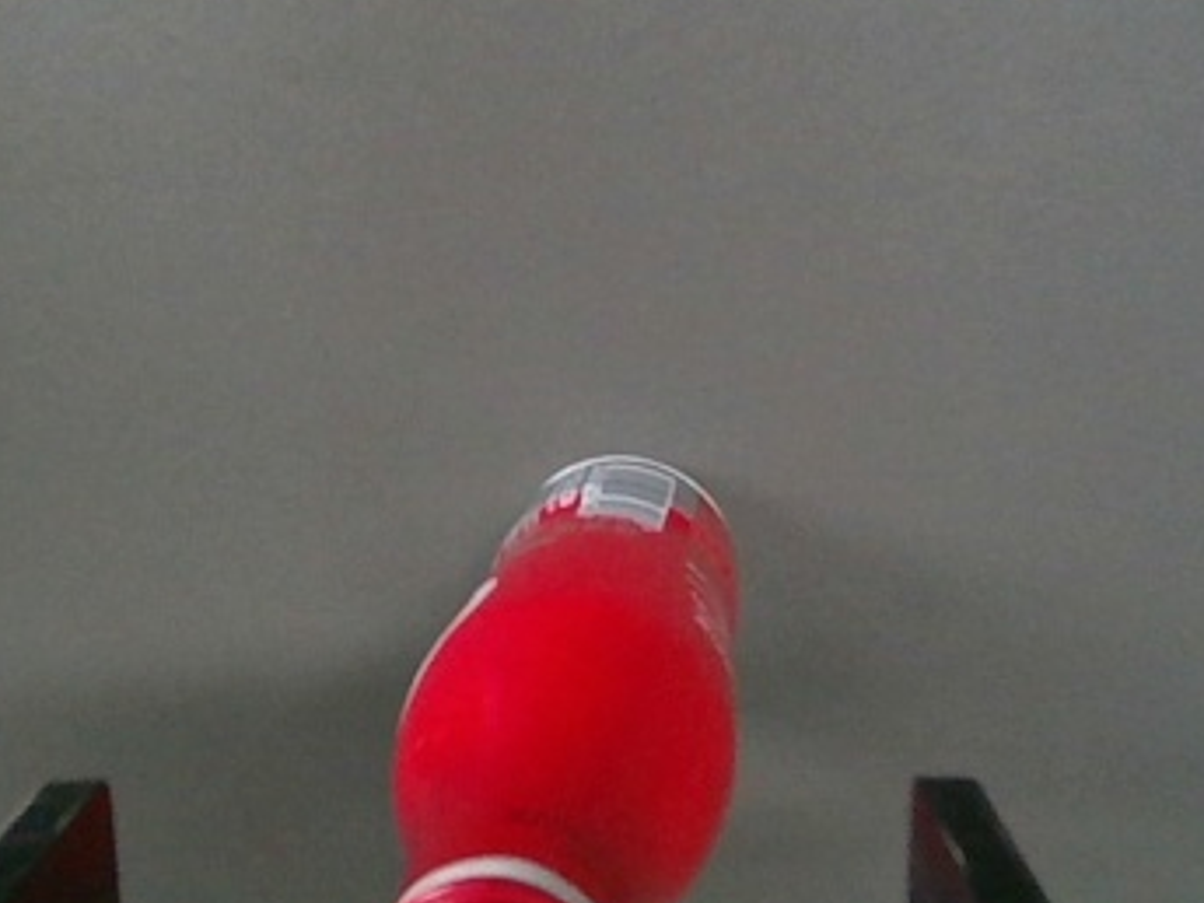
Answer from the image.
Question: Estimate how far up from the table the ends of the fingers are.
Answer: 16.0 cm

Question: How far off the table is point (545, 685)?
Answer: 12.9 cm

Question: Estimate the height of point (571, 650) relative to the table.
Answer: 12.1 cm

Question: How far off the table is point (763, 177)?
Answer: 0.0 cm

